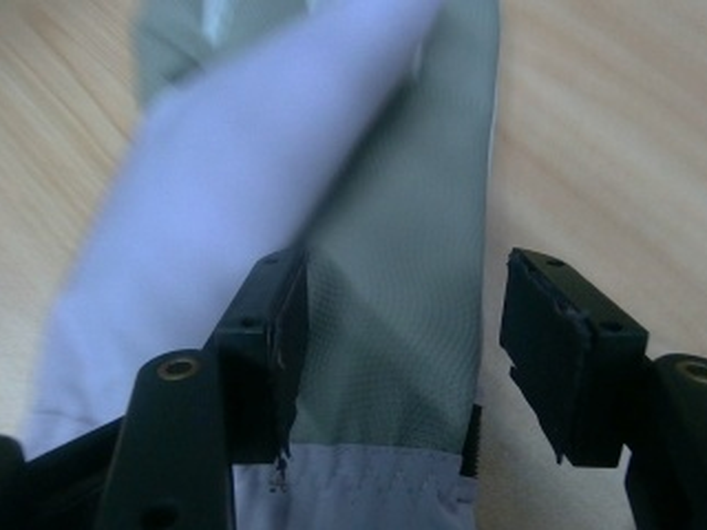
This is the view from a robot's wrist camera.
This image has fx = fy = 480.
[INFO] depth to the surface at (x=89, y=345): 3 inches.
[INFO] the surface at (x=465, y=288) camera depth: 4 inches.
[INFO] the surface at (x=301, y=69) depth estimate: 4 inches.
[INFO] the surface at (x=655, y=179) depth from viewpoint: 6 inches.
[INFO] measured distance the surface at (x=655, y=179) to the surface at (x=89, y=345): 6 inches.
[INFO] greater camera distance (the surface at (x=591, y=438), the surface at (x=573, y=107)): The surface at (x=573, y=107).
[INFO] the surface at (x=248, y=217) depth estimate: 3 inches.
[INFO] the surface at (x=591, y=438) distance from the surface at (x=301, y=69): 3 inches.
